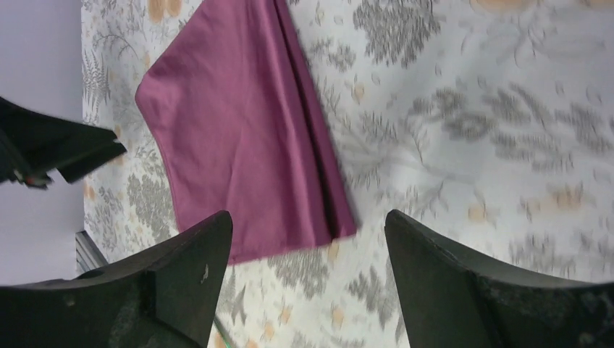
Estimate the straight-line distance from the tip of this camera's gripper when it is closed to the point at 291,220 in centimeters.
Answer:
11.9

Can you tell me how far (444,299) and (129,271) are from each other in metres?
0.081

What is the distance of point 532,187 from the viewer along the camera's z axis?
0.528ft

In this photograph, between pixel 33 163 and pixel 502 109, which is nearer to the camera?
pixel 502 109

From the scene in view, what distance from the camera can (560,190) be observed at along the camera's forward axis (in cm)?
15.4

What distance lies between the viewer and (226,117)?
1.002 feet

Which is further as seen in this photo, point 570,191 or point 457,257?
point 570,191

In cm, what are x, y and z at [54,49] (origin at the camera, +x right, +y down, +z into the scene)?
(-43.7, -21.9, 53.0)

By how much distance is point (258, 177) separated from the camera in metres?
0.288

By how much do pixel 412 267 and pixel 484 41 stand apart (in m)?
0.131

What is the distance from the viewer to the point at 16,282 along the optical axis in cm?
65.3

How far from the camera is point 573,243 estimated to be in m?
0.154

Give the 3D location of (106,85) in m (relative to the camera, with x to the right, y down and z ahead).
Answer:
(-0.316, -0.143, 0.480)

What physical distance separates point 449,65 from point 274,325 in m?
0.272

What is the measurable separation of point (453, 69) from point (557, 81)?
0.049m

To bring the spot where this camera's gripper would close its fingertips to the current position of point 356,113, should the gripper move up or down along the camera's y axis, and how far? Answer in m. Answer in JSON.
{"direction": "up", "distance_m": 0.063}

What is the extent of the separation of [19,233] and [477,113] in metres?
0.817

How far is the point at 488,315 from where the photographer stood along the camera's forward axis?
0.206 ft

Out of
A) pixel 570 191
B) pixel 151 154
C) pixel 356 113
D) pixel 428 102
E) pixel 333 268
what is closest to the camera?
pixel 570 191

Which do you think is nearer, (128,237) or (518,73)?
(518,73)

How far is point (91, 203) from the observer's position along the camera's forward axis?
1.980 ft

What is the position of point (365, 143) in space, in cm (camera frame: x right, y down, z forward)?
(3.8, -2.4, 21.8)

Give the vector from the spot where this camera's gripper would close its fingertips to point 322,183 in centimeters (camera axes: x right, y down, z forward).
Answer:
(1.0, -1.4, 8.8)

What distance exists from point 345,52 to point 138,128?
34.0 centimetres

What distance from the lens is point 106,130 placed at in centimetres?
33.1

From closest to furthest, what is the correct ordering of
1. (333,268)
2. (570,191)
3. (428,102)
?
(570,191) → (428,102) → (333,268)

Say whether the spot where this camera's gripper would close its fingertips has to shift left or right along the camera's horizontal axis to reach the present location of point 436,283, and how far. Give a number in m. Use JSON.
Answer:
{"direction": "right", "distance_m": 0.037}
